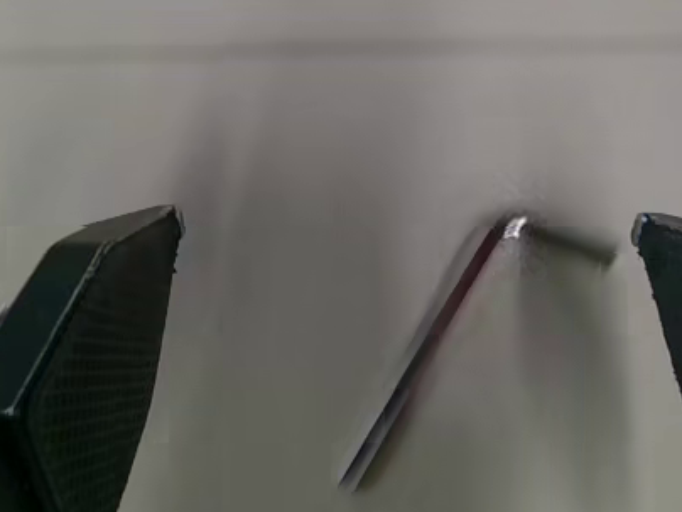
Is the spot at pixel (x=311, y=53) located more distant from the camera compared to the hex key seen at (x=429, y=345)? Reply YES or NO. YES
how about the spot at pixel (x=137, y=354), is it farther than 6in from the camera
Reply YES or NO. NO
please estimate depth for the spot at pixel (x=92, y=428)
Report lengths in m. 0.070m
